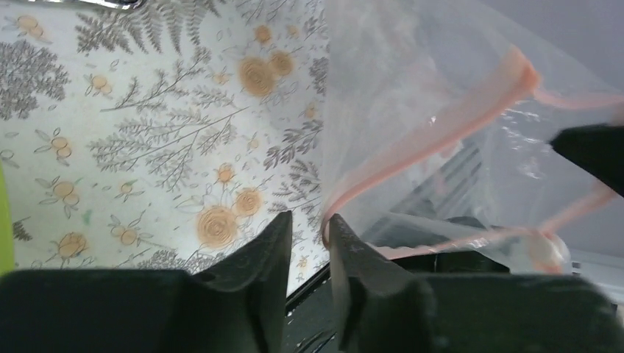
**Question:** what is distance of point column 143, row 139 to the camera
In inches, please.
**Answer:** Its depth is about 11.1in.

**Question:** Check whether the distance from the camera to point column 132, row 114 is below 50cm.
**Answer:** Yes.

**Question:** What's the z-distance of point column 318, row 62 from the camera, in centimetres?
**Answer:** 41.5cm or so.

